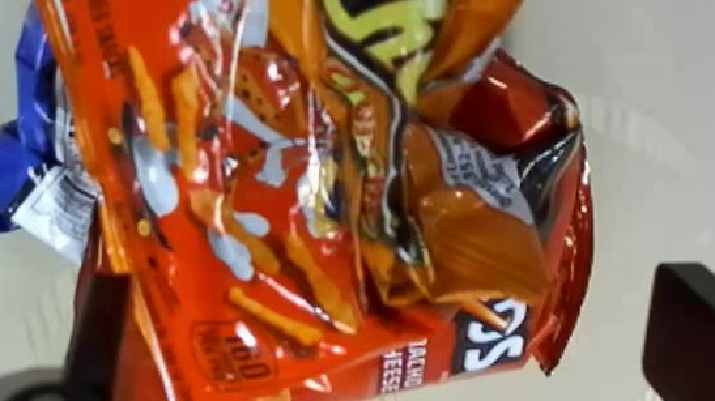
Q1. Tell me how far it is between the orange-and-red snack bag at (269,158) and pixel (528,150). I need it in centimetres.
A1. 6.2 cm

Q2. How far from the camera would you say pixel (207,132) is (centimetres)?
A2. 18.4 cm

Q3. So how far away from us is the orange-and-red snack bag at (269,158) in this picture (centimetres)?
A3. 18.7 cm

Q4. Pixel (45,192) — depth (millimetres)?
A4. 237 mm

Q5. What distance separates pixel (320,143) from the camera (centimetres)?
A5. 18.7 cm

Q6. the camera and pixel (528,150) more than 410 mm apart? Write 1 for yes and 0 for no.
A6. 0

